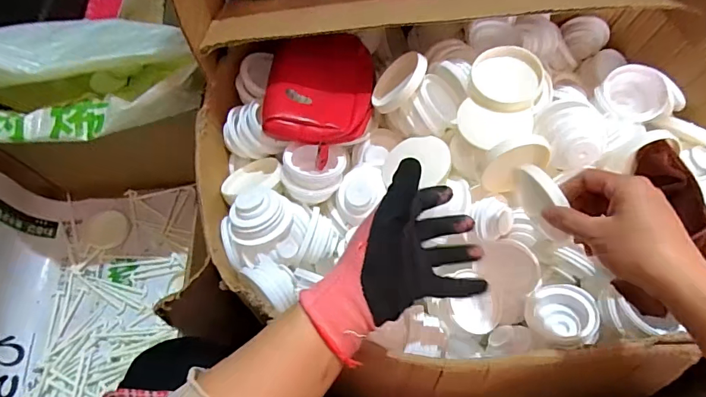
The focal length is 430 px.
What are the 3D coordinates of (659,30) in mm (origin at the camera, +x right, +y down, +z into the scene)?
(416, -228, 578)

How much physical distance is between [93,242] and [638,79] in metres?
0.968

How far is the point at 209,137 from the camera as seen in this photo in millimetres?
535

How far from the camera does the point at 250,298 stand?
1.373 feet

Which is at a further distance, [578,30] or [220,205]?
[578,30]

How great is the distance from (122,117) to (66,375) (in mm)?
492

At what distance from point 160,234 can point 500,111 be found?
2.273ft

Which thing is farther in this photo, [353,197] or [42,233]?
[42,233]

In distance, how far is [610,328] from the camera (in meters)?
0.455

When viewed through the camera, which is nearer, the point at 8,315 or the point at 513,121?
the point at 513,121

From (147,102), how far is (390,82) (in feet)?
1.137

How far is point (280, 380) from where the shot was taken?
29.7 centimetres

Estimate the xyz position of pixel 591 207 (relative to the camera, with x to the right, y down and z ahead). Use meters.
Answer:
(0.204, 0.008, 0.363)

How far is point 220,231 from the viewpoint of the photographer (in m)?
0.481

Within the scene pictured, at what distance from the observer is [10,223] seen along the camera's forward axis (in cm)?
79.7

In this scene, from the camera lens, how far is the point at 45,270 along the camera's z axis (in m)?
0.836

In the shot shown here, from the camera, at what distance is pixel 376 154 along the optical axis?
21.32 inches

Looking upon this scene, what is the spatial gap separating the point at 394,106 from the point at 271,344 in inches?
12.64

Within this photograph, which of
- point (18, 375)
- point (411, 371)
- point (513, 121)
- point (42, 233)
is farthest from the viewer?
point (42, 233)

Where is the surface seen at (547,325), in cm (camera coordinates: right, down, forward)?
(23.0, 15.0, 50.4)

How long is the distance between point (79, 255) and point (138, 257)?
0.377 ft

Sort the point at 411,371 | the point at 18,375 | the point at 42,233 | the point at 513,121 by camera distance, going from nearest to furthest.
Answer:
the point at 411,371, the point at 513,121, the point at 18,375, the point at 42,233

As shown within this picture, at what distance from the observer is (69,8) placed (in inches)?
42.48
